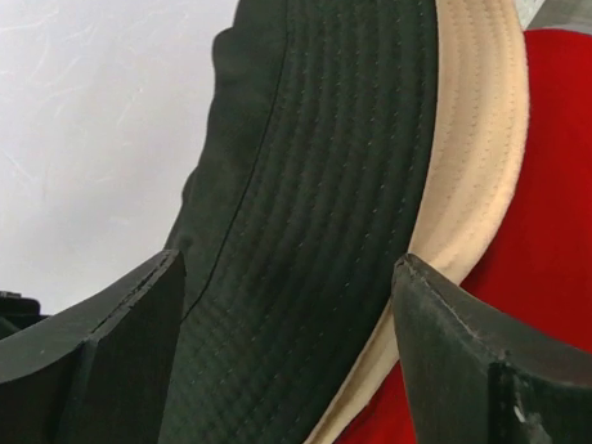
Compute the depth of point [144, 315] in camera coordinates.
a. 0.112 m b. 0.165 m c. 0.243 m

a

Would point [360, 54] be more than 0.09 m from the camera in this shot?
a. No b. Yes

b

Compute the depth of point [523, 272] in camera coordinates.
a. 0.338 m b. 0.187 m

b

Tell me the distance from the viewpoint to point [272, 72].
a. 0.191 m b. 0.112 m

a

I'd like the distance from the camera to point [498, 321].
a. 0.189 m b. 0.048 m c. 0.377 m d. 0.095 m

d

Give the depth of point [18, 238] relative to the camera.
a. 1.295 m b. 0.778 m

b

